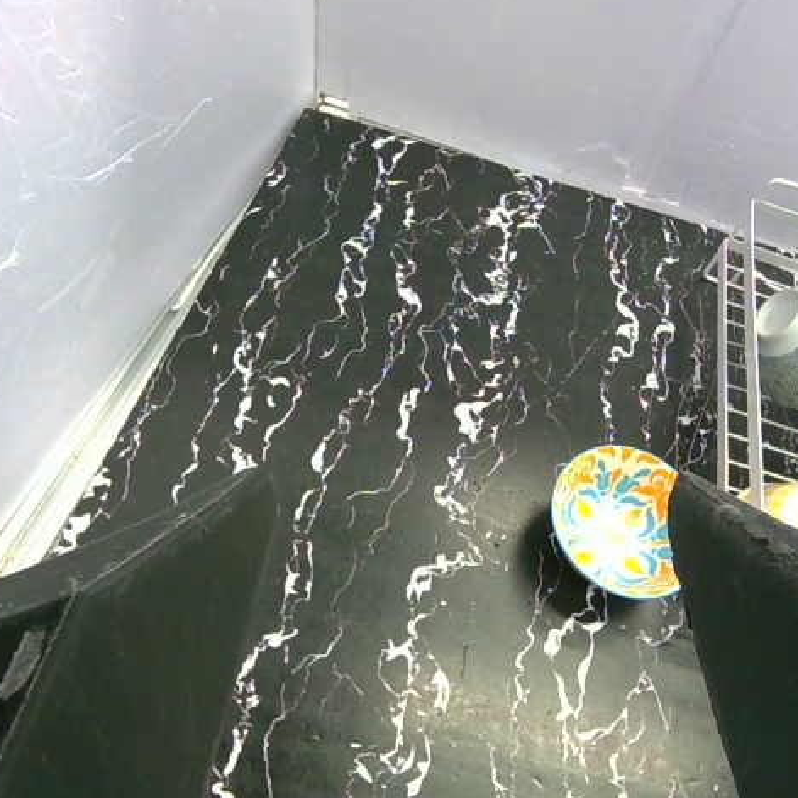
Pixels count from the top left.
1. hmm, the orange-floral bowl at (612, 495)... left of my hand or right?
right
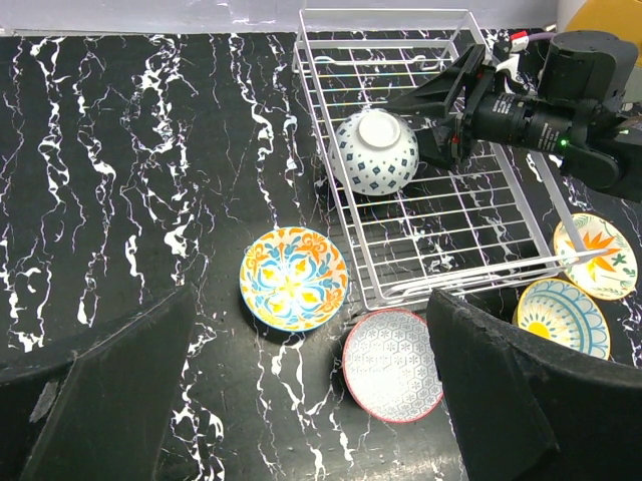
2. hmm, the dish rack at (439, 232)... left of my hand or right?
right
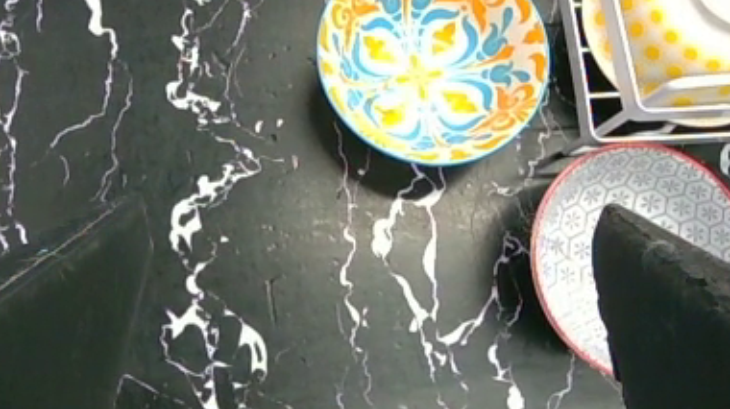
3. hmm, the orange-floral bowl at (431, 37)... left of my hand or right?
right
